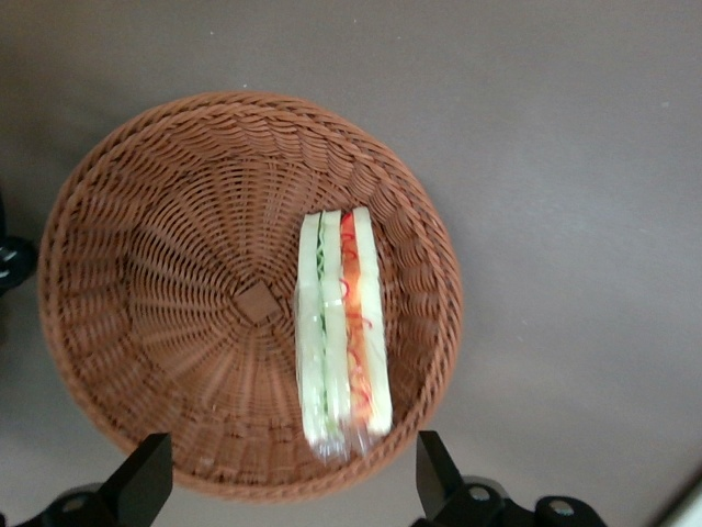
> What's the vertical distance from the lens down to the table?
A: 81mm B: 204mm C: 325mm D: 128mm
C
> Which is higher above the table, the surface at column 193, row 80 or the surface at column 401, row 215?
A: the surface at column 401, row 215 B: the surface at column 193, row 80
A
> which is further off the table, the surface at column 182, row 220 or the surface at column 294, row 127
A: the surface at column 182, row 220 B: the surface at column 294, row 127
B
